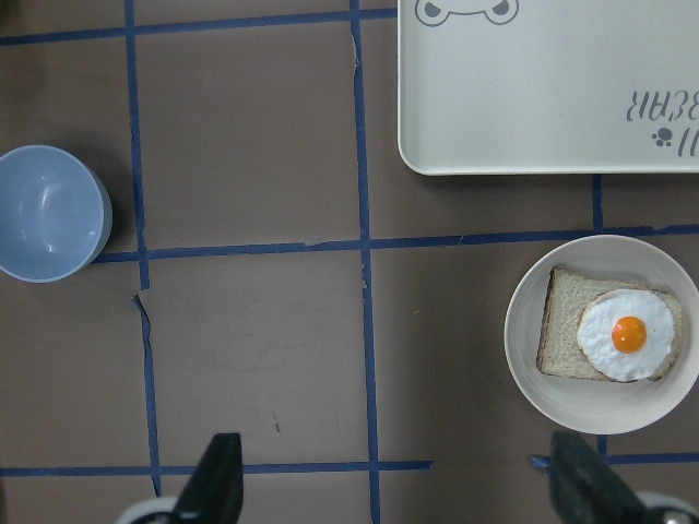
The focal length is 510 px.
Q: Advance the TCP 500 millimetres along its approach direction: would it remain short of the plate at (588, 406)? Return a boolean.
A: False
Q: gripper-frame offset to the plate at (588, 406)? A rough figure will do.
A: 23 centimetres right / 13 centimetres down / 35 centimetres forward
